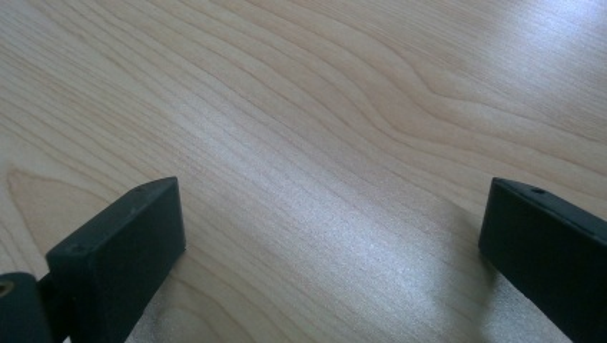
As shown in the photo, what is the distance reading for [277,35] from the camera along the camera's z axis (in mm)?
140

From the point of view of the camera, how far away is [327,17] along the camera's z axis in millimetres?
145

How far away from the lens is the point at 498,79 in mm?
128

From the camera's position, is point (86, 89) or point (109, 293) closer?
point (109, 293)

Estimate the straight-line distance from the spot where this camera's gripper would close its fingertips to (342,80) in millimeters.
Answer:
47

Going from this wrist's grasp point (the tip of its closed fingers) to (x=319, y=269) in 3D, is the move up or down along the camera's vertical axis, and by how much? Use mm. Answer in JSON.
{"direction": "down", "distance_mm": 23}

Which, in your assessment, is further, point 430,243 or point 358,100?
point 358,100

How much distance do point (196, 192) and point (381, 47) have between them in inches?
3.88

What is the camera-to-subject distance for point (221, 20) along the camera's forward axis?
14.5 centimetres

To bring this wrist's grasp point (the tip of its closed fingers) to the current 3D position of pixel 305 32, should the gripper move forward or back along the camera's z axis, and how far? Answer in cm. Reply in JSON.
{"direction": "forward", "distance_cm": 2.9}

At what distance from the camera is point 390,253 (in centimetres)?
9.7

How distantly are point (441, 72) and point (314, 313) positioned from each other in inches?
4.23

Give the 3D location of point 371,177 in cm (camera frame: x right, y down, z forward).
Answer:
(2.4, 0.2, 10.8)

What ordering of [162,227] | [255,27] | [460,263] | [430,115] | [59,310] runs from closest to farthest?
[59,310] → [162,227] → [460,263] → [430,115] → [255,27]

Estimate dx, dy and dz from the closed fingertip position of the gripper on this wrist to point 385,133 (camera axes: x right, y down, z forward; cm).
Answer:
(2.2, -2.1, 0.4)

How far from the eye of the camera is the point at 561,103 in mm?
123

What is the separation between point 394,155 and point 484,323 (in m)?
0.06

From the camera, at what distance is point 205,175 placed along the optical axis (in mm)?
109

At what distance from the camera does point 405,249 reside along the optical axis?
9.7cm

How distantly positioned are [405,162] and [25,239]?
0.13 meters

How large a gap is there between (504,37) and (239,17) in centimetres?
12.1

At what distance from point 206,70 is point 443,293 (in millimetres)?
120

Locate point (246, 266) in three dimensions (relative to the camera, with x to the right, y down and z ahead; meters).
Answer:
(-0.017, 0.029, 0.095)

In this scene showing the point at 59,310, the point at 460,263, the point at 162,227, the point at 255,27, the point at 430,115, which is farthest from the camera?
the point at 255,27

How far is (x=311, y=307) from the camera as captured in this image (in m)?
0.09

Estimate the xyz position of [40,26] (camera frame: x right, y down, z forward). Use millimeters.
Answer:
(-122, -67, 144)

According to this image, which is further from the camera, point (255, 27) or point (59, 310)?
point (255, 27)
